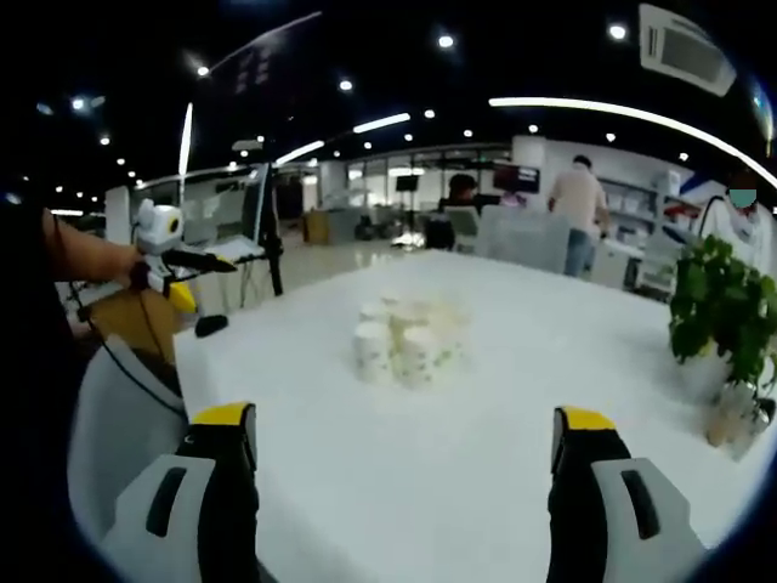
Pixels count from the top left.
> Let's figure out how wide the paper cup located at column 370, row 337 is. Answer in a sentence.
From the image, the width of the paper cup located at column 370, row 337 is estimated at 5.2 cm.
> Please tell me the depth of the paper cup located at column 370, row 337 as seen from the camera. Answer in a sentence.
The paper cup located at column 370, row 337 is at a depth of 35.7 cm.
